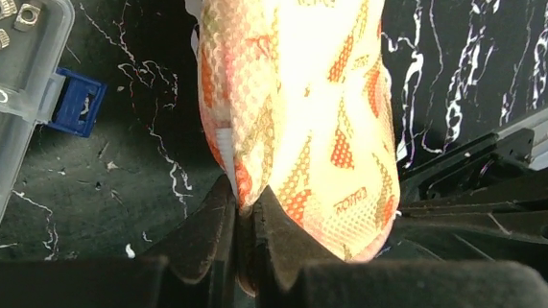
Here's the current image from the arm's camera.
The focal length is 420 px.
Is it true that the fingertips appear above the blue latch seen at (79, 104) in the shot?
No.
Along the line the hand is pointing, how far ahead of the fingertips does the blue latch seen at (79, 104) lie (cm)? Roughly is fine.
5 centimeters along the approach axis.
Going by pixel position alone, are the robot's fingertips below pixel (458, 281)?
No.
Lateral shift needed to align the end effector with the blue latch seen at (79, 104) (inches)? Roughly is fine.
Probably 3 inches left.
